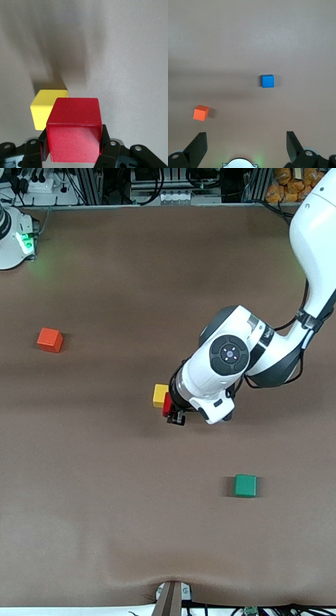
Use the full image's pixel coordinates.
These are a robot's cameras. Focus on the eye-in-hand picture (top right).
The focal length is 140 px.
Moving straight along its axis, the tool tip reaches the level of the blue cube near x=267, y=80 after 16.2 inches.
The side offset from the fingertips to the blue cube near x=267, y=80 works out to 2.5 inches right.
Relative to where the jaws point in the wrist view, the blue cube near x=267, y=80 is 1.1 inches up.
